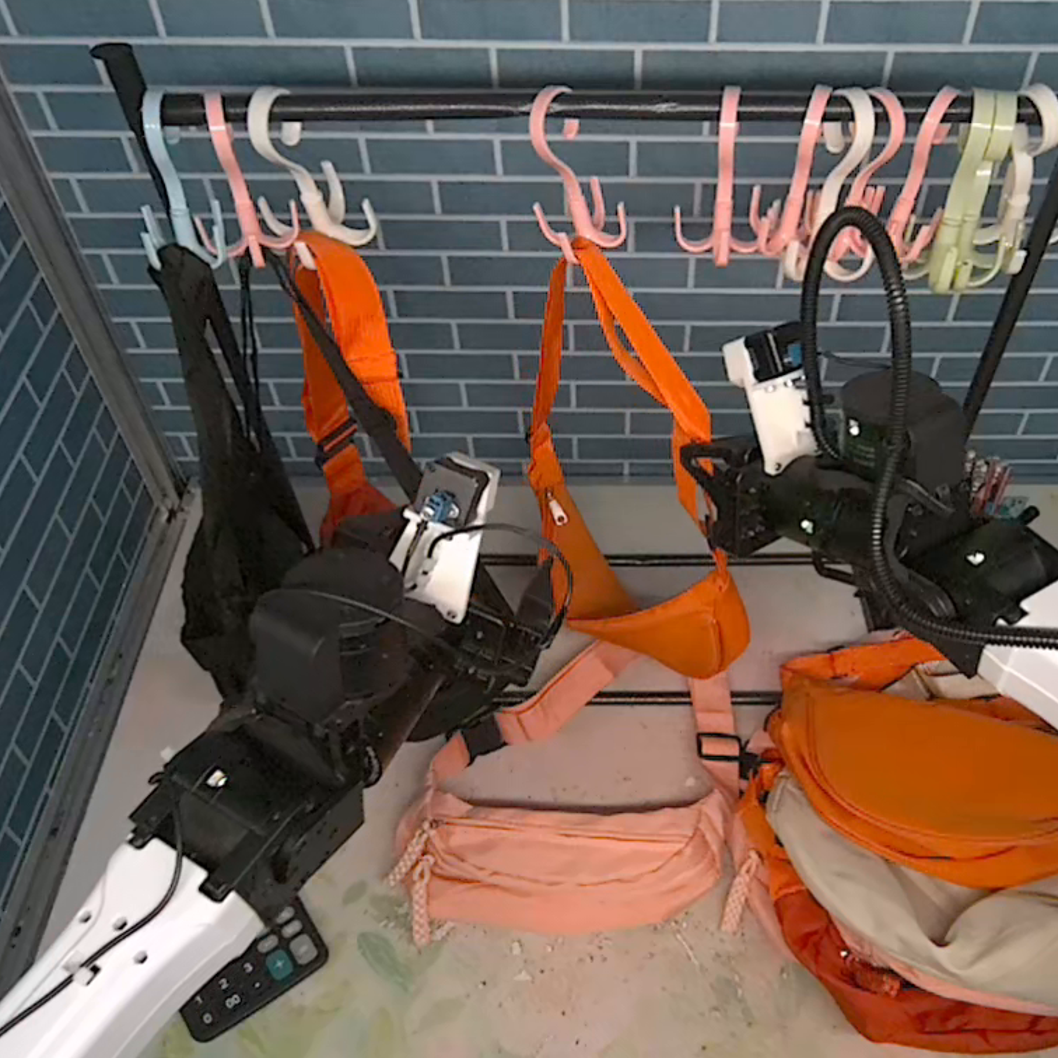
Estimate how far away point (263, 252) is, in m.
0.71
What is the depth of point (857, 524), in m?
0.63
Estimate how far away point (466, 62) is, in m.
0.89
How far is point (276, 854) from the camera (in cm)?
47.8
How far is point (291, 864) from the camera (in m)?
0.48
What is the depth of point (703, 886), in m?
0.89
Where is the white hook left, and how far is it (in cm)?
(314, 213), 72.6 cm
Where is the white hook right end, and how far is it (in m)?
(1040, 116), 0.656 m
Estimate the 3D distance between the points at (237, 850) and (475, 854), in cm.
41.2
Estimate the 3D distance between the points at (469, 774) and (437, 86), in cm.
62.3
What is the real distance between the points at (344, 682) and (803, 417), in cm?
33.8
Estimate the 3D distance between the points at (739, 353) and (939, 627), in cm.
22.3
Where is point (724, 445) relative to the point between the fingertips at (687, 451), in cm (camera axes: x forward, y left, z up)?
-5.5, -2.2, -0.3
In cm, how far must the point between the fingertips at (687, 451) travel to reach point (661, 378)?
6.2
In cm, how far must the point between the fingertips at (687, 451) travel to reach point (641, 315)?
10.4
